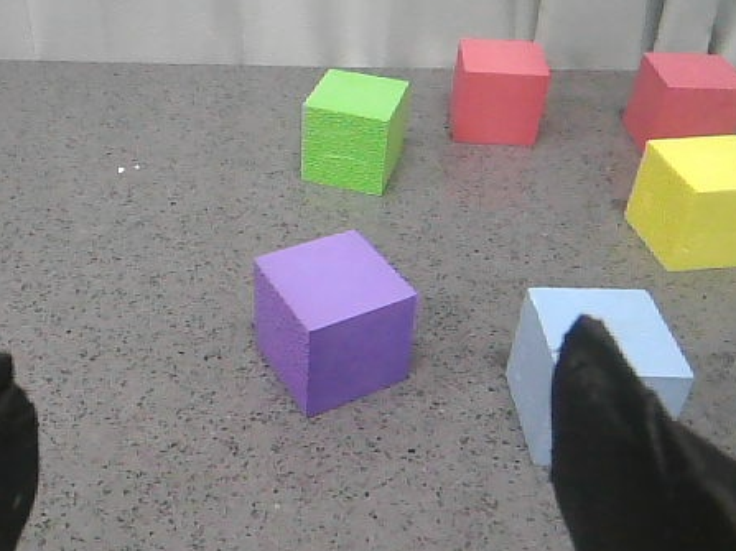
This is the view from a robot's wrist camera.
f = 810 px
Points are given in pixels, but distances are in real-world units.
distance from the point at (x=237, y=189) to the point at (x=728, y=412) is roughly 32.8 cm
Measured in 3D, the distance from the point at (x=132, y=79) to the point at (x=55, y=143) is 11.8 cm.
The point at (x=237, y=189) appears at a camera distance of 55.8 cm.
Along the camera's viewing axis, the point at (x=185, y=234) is 51.4 cm out.
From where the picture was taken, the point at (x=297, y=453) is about 38.7 cm away.
